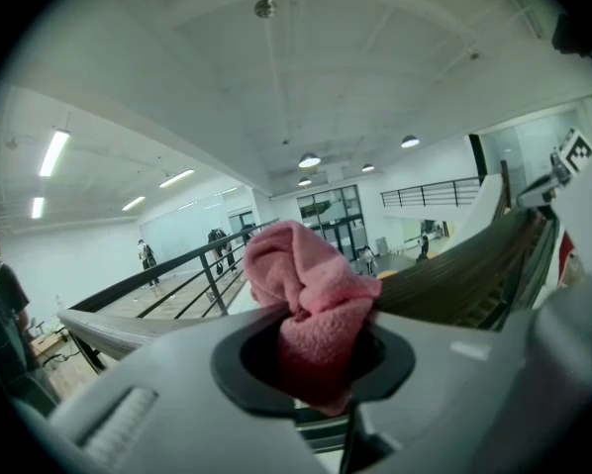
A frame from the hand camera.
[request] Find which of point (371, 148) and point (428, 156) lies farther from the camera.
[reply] point (371, 148)
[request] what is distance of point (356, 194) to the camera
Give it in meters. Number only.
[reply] 7.74
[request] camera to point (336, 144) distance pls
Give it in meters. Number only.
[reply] 5.16
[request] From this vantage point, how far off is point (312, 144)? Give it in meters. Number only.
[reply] 4.91
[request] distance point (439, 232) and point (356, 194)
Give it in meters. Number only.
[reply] 6.11
